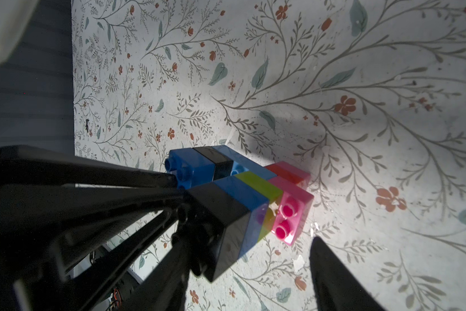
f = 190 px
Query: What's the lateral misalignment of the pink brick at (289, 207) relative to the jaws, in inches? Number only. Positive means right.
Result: +0.9
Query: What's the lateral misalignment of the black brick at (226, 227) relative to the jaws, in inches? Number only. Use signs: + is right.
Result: -0.5
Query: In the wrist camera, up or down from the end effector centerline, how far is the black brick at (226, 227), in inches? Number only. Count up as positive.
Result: +0.7
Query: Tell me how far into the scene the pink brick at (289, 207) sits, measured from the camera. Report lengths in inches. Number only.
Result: 4.8
